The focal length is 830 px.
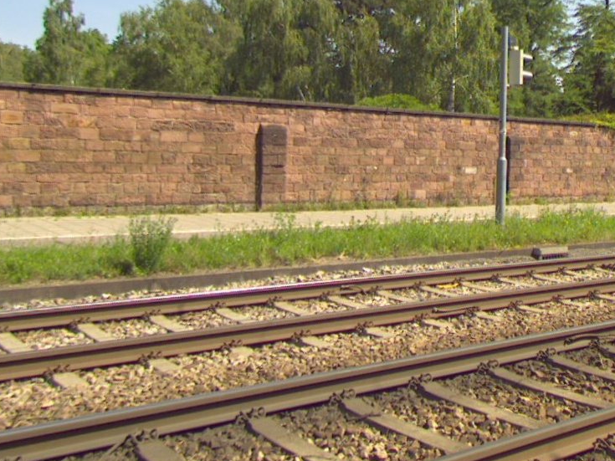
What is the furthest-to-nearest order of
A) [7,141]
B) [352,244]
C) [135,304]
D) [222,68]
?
[222,68] > [7,141] > [352,244] > [135,304]

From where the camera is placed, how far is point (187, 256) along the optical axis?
919cm

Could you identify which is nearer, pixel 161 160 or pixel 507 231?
pixel 507 231

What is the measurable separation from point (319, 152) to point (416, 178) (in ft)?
8.70

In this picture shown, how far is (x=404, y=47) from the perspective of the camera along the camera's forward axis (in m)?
37.9

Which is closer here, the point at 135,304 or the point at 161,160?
the point at 135,304

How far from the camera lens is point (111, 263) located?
29.0ft

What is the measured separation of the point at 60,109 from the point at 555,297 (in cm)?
888

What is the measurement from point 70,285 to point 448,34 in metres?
33.5

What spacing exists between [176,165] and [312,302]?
7.23 metres

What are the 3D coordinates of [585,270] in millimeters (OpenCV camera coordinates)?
(3778, 536, 11013)

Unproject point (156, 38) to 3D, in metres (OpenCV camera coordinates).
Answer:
(-11.17, -13.94, 63.19)

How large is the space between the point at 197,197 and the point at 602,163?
11997mm

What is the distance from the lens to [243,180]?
52.2 feet

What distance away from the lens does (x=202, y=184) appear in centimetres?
1545

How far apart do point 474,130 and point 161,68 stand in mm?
48693

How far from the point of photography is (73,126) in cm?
1410

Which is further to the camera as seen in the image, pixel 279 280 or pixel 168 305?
pixel 279 280

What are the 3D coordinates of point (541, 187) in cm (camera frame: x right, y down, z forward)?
(596, -103, 2057)

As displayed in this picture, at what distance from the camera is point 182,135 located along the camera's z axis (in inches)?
597

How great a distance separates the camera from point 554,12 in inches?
2880

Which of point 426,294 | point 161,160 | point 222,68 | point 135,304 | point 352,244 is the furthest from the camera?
point 222,68

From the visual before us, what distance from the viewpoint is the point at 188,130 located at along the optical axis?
15.2m
